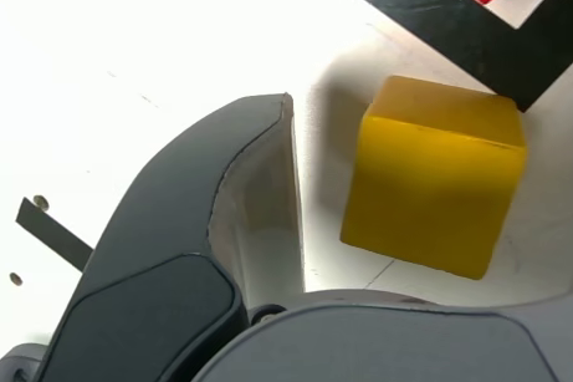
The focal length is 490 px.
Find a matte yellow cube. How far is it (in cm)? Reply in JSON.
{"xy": [441, 148], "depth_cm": 11.9}
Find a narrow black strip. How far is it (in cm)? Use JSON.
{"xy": [32, 218], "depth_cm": 24.5}
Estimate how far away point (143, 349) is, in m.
0.063
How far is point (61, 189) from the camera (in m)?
0.230
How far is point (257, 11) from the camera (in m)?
0.164
